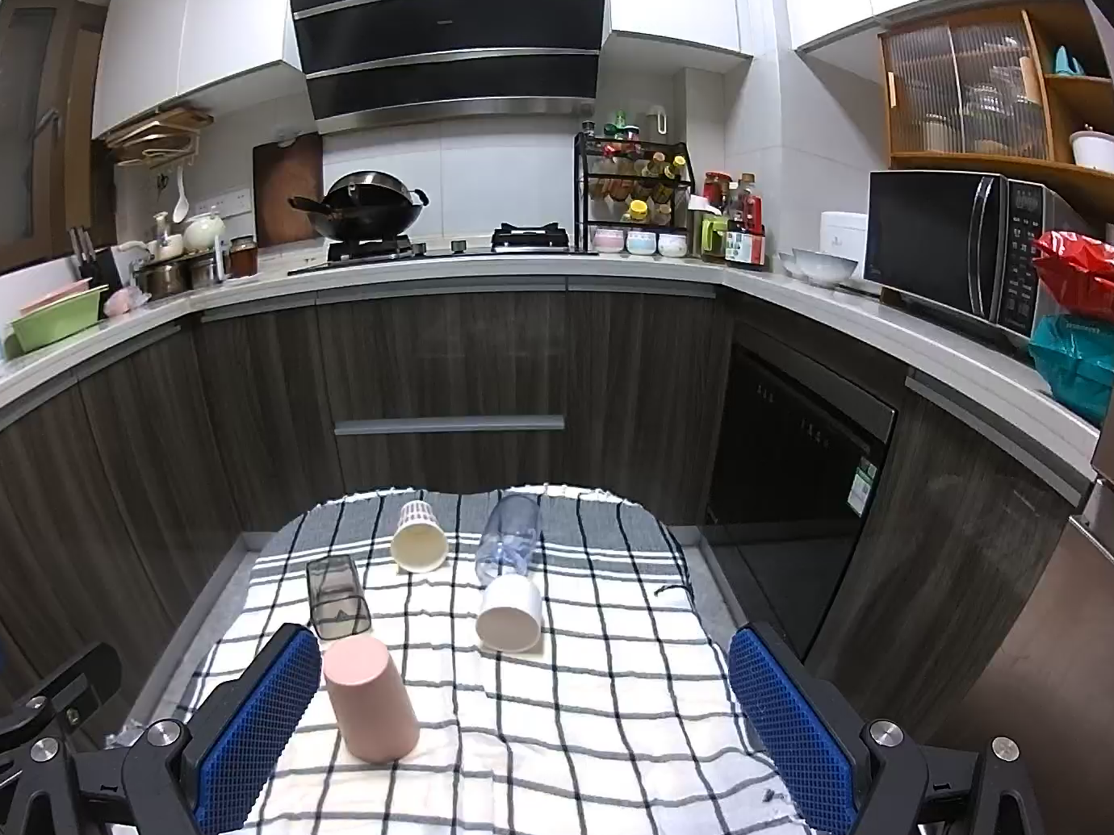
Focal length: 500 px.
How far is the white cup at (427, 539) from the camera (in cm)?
64.2
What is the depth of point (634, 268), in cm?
102.7
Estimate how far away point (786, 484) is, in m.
0.875
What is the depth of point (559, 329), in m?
1.118
